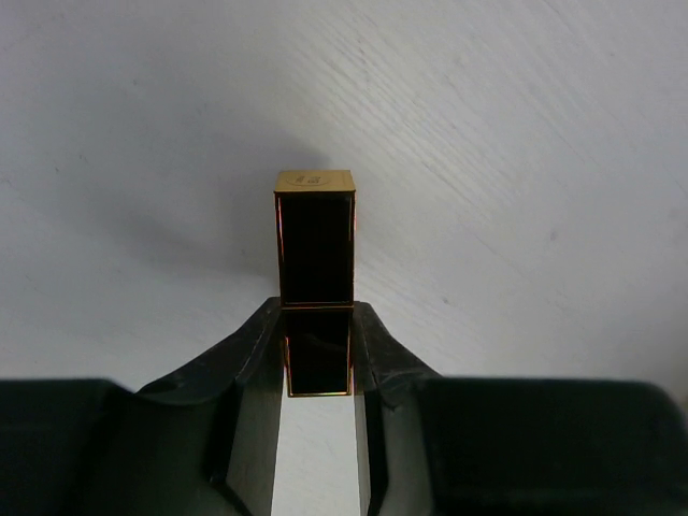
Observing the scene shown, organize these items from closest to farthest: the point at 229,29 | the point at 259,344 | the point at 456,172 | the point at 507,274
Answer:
1. the point at 259,344
2. the point at 229,29
3. the point at 456,172
4. the point at 507,274

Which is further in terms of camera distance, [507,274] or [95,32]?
[507,274]

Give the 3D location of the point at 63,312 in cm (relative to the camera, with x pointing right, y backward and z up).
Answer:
(-10.2, -15.6, -1.9)

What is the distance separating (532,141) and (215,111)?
0.112 m

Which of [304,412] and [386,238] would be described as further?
[304,412]

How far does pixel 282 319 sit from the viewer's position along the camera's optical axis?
12.6cm

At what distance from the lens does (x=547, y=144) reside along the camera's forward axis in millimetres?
154

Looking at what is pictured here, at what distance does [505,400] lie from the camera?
0.108 feet

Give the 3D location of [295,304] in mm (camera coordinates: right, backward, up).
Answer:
(-13, -132, -13)

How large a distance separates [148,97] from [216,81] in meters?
0.021

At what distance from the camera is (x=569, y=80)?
0.145 metres

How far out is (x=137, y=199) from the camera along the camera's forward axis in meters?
0.142

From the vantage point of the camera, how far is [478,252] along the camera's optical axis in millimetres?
170

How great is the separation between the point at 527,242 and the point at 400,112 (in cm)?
7.6

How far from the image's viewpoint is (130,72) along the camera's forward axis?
125 millimetres

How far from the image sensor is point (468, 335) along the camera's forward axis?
0.619 feet

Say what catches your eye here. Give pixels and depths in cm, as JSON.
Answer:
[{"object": "worktop", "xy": [516, 161], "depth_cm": 15.5}, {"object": "gold-and-black bar", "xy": [315, 258], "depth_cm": 12.6}]
